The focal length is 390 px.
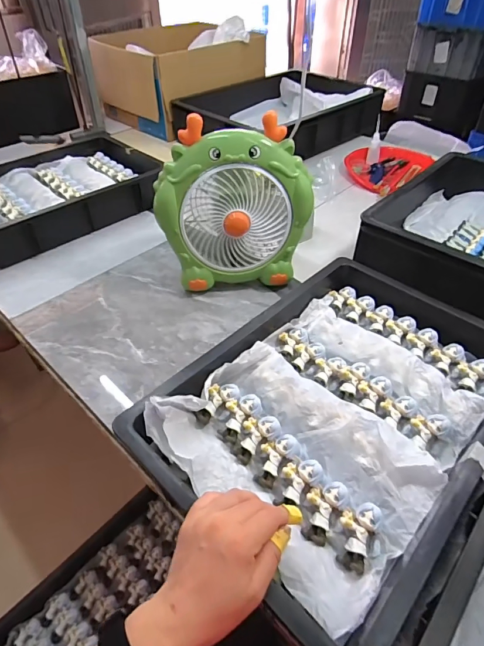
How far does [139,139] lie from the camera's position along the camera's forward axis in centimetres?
134.2

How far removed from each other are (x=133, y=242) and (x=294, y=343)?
464 mm

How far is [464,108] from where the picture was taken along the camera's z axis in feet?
5.98

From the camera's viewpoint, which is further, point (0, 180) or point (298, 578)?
point (0, 180)

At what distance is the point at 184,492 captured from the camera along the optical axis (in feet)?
1.21

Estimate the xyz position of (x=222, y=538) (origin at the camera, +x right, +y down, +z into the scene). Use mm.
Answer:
(-15, 167, 301)

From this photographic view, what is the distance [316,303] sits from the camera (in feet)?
1.97

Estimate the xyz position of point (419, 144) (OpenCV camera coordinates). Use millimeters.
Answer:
(683, -685, 1488)

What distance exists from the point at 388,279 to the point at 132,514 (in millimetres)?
824

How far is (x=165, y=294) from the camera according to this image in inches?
28.70

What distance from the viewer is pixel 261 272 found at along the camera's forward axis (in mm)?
701

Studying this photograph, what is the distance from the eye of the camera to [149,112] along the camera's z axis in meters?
1.30

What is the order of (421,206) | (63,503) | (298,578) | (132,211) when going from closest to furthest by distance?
(298,578), (421,206), (132,211), (63,503)

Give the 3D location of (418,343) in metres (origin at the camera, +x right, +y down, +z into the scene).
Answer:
(0.253, 0.029, 0.554)

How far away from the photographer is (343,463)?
43.5 centimetres

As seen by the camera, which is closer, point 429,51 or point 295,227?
point 295,227

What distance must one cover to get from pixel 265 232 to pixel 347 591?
514 mm

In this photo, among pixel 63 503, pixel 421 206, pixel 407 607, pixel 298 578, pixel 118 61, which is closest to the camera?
pixel 407 607

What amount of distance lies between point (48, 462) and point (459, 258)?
5.974ft

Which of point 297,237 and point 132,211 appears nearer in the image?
point 297,237

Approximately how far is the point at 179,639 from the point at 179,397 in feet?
0.71

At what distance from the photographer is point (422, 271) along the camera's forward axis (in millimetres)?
633

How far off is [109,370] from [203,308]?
0.646 ft
